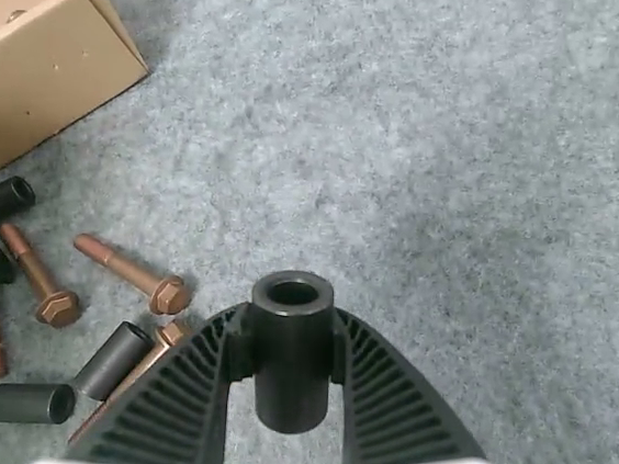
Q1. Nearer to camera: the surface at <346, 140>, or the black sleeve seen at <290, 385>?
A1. Going with the black sleeve seen at <290, 385>.

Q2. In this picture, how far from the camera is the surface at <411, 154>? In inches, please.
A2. That's 10.1 in.

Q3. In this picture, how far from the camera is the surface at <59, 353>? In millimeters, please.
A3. Close to 254 mm.

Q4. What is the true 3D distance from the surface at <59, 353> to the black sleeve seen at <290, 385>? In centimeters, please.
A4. Close to 18.2 cm.

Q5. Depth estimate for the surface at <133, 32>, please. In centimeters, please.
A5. Estimated at 32.7 cm.

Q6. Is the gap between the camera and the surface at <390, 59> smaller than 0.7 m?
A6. Yes

